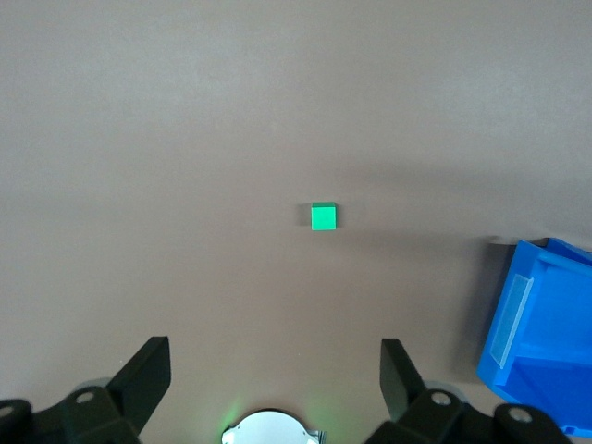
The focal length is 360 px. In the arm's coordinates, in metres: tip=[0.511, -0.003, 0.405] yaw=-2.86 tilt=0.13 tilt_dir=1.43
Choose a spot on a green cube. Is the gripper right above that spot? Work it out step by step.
Green cube: pixel (323, 217)
Going straight down, the gripper lands at: (305, 216)
Gap right in the picture ~ 0.026 m
Gap up in the picture ~ 0.000 m
Picture right, in the arm's axes = (cos(yaw), sin(yaw)) = (cos(-2.86), sin(-2.86)) = (-0.961, -0.278)
Picture up, in the arm's axes = (-sin(yaw), cos(yaw)) = (0.278, -0.961)
Move = gap right * picture right + gap up * picture up = 0.026 * (-0.961, -0.278) + 0.000 * (0.278, -0.961) = (-0.025, -0.007) m
Target = tip + move = (0.511, -0.003) + (-0.025, -0.007) = (0.486, -0.010) m
Distance to move = sqrt((-0.025)**2 + (-0.007)**2) = 0.026 m
Lined up (within 0.02 m)? 0.026 >= 0.02, so no
